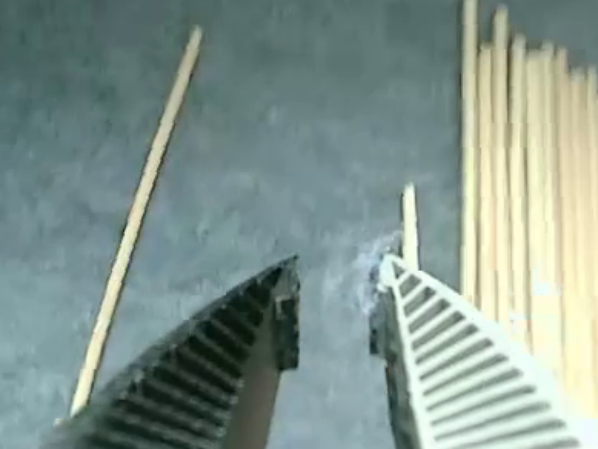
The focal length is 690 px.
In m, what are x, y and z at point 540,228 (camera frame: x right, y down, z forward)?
(0.095, 0.002, 0.271)

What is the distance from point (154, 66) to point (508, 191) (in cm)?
16.6

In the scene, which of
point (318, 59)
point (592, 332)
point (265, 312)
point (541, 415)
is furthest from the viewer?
point (318, 59)

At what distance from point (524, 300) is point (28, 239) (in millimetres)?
217

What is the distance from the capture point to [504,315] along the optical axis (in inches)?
10.66

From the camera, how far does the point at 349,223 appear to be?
288 millimetres

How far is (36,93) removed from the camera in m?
0.33

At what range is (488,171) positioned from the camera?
276mm

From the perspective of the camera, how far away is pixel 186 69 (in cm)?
31.1

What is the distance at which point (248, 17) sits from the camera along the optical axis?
309mm

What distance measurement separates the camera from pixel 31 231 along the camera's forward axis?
32.1cm

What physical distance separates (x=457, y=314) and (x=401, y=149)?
0.18m

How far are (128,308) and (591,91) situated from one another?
21.3 centimetres

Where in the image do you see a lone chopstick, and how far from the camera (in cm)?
(139,219), 30.9 cm

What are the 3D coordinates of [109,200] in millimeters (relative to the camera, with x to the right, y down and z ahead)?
(-84, -11, 314)

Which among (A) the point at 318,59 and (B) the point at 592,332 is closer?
(B) the point at 592,332

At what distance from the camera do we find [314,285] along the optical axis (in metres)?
0.29

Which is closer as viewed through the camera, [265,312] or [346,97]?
[265,312]
